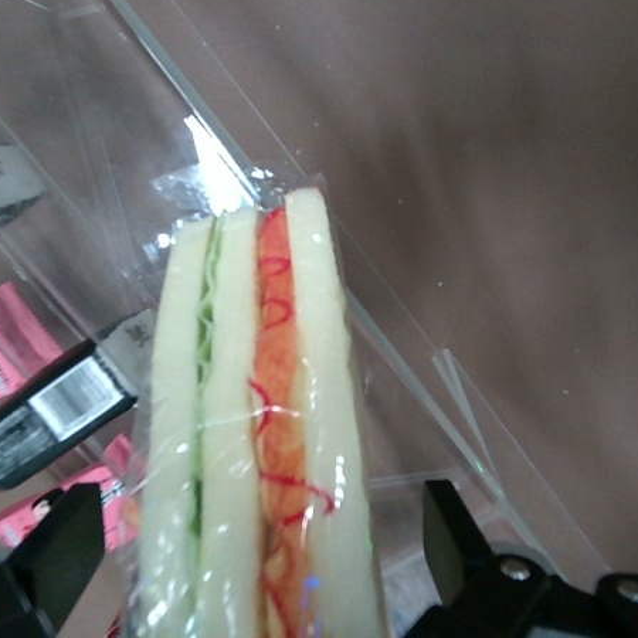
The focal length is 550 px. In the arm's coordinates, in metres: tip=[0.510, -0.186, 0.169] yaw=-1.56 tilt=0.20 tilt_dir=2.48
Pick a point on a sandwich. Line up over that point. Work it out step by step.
Sandwich: at (255, 441)
Spot straight below the gripper: (268, 486)
Gap right in the image ≈ 0.002 m
Gap up in the image ≈ 0.029 m
Image right, in the arm's axes = (cos(yaw), sin(yaw)) = (cos(-1.56), sin(-1.56)) = (0.011, -1.000)
Image up, in the arm's axes = (-sin(yaw), cos(yaw)) = (1.000, 0.011)
Move = gap right × image right + gap up × image up = 0.002 × (0.011, -1.000) + 0.029 × (1.000, 0.011) = (0.029, -0.002) m
Goal = tip + move = (0.510, -0.186) + (0.029, -0.002) = (0.539, -0.188) m
Distance to move = √(0.029² + (-0.002)²) = 0.029 m
Lined up before moving (within 0.02 m)? 0.029 ≥ 0.02, so no
